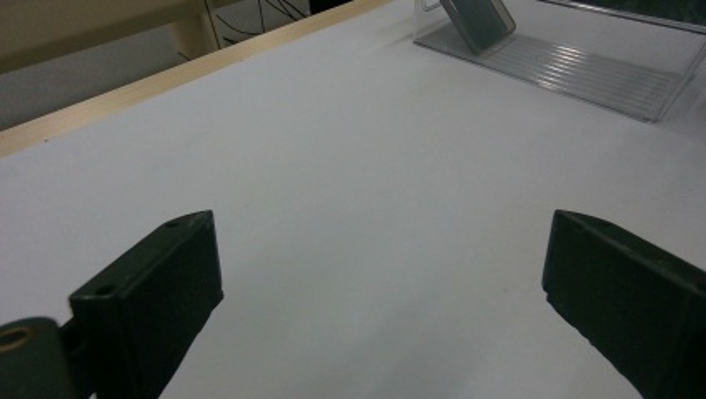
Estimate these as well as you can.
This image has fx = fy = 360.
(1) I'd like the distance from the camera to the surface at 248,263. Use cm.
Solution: 21.6 cm
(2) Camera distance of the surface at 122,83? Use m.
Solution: 1.821 m
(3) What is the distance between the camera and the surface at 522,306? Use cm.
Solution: 19.2 cm
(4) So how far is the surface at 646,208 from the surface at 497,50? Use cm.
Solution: 24.0 cm
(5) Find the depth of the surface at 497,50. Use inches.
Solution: 15.8 in
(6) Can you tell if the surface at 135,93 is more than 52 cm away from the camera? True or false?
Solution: false
